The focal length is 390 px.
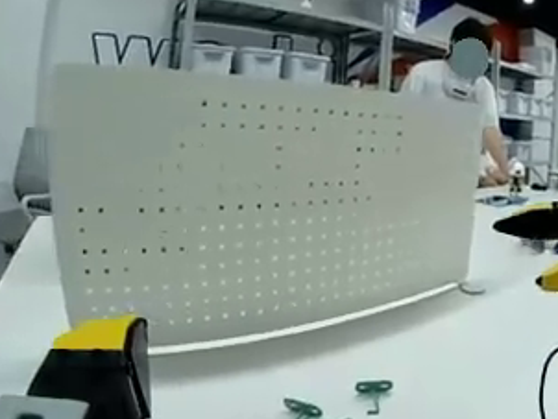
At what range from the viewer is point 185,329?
51.8cm

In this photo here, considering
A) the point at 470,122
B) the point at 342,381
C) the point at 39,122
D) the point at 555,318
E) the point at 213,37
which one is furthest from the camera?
the point at 213,37

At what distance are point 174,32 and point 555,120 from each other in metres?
4.905

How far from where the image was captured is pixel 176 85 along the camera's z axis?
44.3 centimetres

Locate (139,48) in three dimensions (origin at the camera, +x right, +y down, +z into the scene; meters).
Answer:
(-1.058, -1.093, 2.537)

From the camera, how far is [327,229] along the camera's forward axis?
0.574 meters

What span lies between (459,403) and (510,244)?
730 mm

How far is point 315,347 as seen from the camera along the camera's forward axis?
54.7cm

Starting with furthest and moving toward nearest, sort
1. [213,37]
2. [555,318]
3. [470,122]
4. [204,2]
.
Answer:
1. [213,37]
2. [204,2]
3. [470,122]
4. [555,318]

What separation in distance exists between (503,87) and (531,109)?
1.604ft

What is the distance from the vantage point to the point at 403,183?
61.4 cm

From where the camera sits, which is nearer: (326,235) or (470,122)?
(326,235)

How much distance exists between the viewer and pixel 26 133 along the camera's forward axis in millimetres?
2062

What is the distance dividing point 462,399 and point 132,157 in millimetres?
487

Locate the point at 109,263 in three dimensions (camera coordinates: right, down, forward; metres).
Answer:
(-0.214, 0.074, 0.459)

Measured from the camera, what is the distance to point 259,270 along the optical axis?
0.544 metres

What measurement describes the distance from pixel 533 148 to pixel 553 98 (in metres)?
0.741

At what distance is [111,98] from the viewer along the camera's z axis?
16.39 inches

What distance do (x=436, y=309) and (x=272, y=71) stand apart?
208.5 centimetres

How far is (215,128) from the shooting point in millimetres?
475

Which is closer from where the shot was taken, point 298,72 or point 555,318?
point 555,318

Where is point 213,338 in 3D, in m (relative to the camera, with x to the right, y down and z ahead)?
(-0.099, 0.187, 0.539)

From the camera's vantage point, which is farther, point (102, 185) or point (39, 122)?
point (39, 122)
